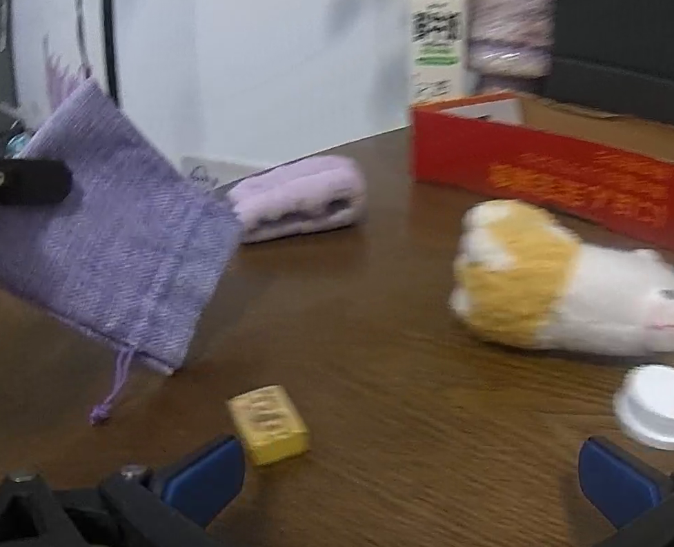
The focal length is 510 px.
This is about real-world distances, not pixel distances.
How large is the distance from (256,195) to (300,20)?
71.3 cm

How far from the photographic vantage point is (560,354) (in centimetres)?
22.9

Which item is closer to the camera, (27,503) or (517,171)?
(27,503)

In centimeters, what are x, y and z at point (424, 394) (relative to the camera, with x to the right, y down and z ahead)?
(3.7, 5.2, 21.4)

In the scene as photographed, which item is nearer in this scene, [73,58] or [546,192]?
[546,192]

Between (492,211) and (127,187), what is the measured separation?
0.184 m

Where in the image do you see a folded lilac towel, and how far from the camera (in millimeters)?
[303, 194], 350 millimeters

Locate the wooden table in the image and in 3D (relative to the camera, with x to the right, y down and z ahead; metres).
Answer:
[413,304], at (0.042, 0.017, 0.282)

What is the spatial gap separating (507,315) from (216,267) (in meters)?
0.143

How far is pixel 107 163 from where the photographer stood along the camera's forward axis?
8.64 inches

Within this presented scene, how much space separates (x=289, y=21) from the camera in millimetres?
935

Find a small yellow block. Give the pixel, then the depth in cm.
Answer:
(267, 424), 18.6 cm

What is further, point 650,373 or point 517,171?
point 517,171

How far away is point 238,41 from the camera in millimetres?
1041

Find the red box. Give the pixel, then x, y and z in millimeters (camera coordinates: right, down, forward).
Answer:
(591, 181), at (196, -76, 362)

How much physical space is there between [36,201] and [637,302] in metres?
0.261

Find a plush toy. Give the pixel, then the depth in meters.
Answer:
[556,291], 0.207 meters

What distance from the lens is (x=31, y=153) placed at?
190 mm

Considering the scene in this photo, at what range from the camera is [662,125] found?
0.481 m

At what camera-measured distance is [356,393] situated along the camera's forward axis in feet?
0.718

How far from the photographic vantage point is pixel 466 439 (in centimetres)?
18.8

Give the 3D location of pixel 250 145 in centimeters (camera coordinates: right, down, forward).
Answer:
(-20.2, -29.2, 113.2)

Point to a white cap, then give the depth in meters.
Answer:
(663, 408), 0.168 meters
